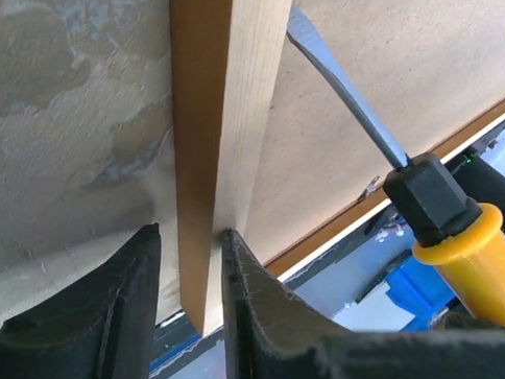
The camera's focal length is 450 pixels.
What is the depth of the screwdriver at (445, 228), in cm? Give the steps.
Real span ≈ 1.8 cm
Edges: (416, 258), (474, 201)
Apparent span = √((474 - 416)² + (258 - 201)²) = 81 px
Depth = focal length × real span / apparent span = 450 × 1.8 / 81 = 10.0 cm
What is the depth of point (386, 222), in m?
0.444
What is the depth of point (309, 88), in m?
0.141
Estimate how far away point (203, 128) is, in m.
0.108
